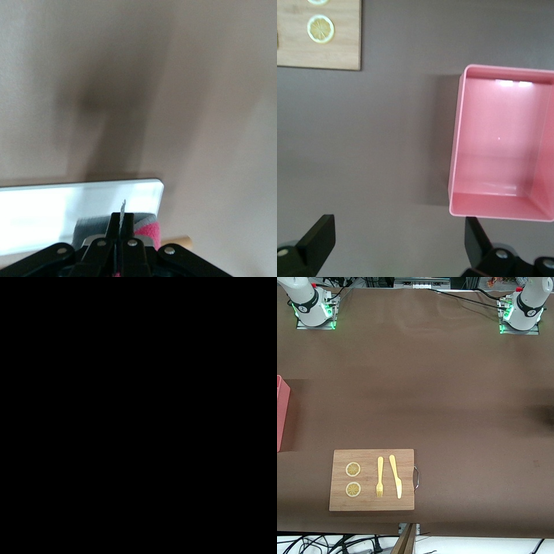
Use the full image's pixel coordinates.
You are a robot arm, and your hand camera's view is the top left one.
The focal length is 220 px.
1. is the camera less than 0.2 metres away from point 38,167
nope
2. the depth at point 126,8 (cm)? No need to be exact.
about 24 centimetres
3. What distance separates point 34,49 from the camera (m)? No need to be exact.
about 0.22 metres
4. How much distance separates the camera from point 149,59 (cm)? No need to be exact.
about 27 centimetres
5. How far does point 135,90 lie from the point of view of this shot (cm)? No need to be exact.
about 28 centimetres
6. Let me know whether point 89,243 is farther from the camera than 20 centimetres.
nope
